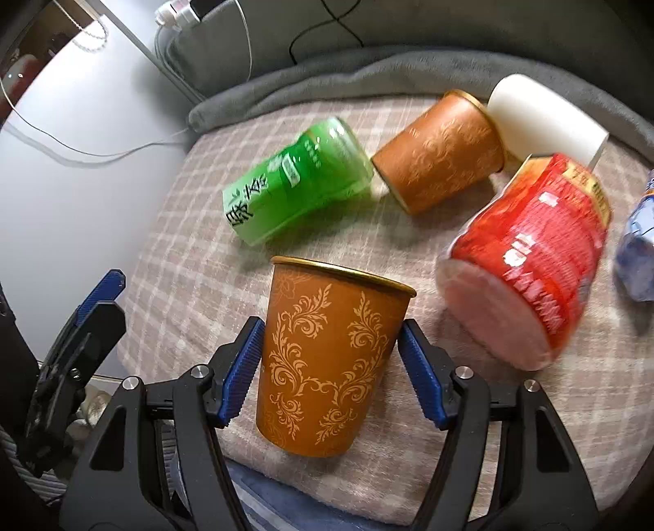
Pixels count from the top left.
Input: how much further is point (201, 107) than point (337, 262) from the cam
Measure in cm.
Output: 15.4 cm.
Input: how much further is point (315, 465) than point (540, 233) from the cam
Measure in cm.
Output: 6.7 cm.
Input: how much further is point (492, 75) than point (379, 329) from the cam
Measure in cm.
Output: 7.3 cm.
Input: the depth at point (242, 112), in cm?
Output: 34.1 cm.
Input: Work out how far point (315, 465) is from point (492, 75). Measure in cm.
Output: 39.1 cm.
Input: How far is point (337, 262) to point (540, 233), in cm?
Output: 14.8 cm.
